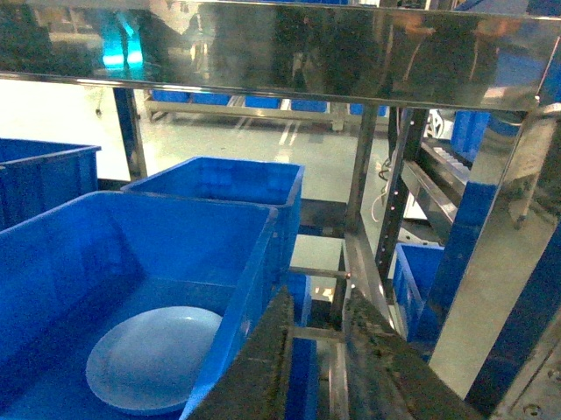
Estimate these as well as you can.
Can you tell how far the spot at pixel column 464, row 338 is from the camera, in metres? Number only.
0.230

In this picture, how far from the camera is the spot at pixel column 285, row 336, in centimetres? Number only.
7.7

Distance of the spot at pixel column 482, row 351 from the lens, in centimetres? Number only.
23.6

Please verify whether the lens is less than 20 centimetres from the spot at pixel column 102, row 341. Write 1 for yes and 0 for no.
0

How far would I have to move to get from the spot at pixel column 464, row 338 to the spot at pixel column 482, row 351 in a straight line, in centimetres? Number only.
2.0

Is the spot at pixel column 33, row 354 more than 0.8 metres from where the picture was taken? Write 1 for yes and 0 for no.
0

